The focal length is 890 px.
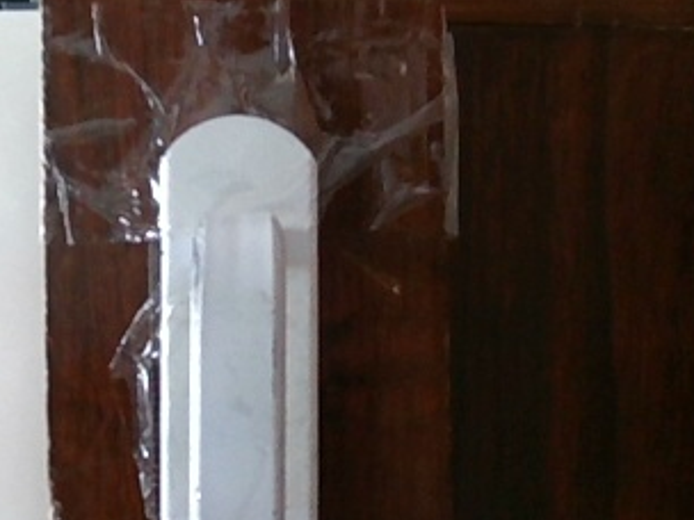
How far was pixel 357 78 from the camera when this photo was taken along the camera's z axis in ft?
0.568

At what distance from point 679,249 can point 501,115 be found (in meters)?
0.066

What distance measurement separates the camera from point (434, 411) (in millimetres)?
171

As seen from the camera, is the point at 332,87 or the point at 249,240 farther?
the point at 332,87

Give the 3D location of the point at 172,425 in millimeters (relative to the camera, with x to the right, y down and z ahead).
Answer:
(-30, 28, 149)

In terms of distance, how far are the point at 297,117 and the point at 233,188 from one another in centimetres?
2.5

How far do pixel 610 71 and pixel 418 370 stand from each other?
5.67 inches

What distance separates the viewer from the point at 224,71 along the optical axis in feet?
0.561

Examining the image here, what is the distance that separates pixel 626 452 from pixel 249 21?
0.553ft

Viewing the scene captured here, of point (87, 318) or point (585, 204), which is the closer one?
point (87, 318)

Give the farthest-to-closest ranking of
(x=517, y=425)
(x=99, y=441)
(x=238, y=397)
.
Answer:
(x=517, y=425) > (x=99, y=441) > (x=238, y=397)

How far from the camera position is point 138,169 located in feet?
0.551

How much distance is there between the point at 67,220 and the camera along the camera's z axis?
167 mm

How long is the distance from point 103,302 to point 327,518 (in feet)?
0.196

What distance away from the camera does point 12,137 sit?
266 millimetres

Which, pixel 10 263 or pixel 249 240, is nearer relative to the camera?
pixel 249 240

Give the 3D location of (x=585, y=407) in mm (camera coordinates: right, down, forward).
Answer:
(70, 44, 262)

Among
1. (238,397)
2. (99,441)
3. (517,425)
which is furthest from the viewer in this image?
(517,425)

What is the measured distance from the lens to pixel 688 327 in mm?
268

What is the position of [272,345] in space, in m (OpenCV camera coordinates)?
(-0.011, 0.013, 0.134)

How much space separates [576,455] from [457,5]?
0.136 metres

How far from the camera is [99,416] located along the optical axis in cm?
16.5

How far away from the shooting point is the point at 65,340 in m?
0.165
